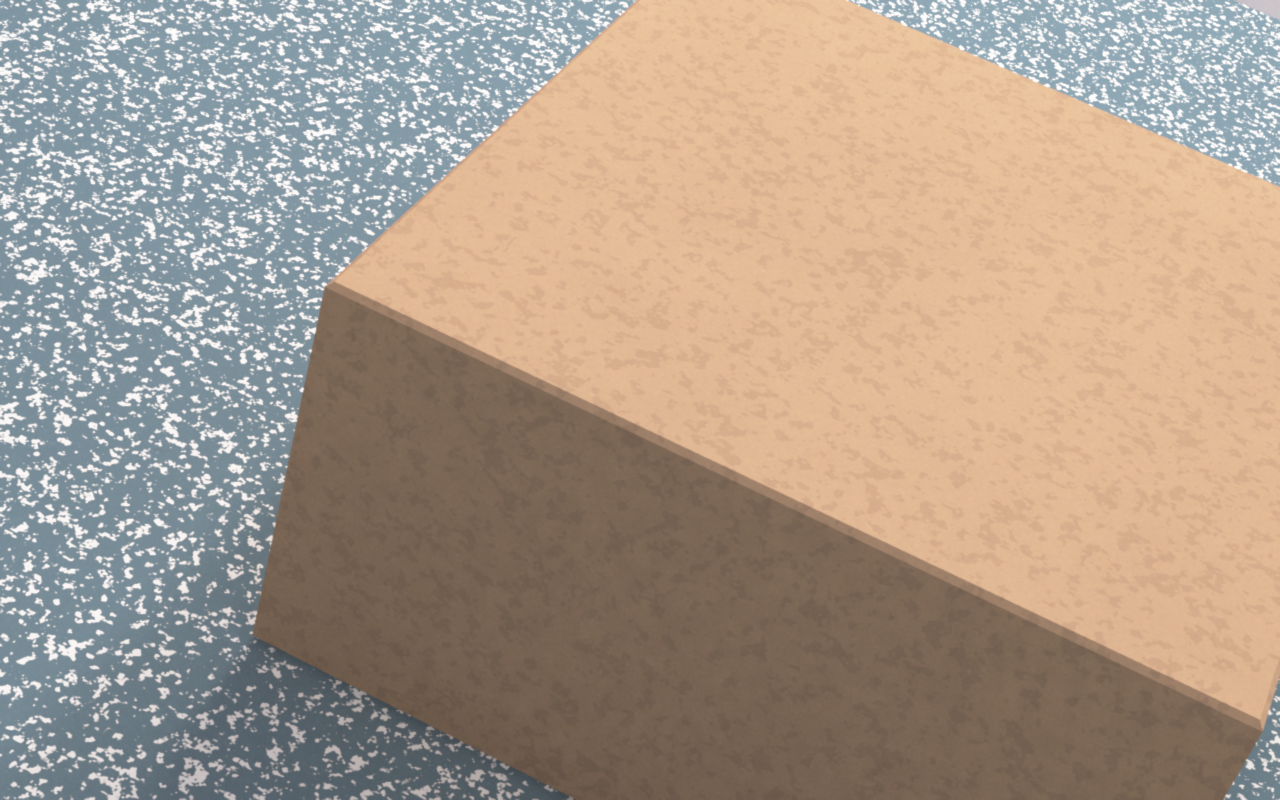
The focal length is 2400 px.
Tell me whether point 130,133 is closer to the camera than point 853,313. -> no
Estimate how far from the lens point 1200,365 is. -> 33.0 cm
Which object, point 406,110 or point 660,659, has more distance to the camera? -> point 406,110
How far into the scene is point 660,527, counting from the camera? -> 29.4 cm
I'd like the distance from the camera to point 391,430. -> 30.3 cm
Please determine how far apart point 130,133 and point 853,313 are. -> 15.9 cm
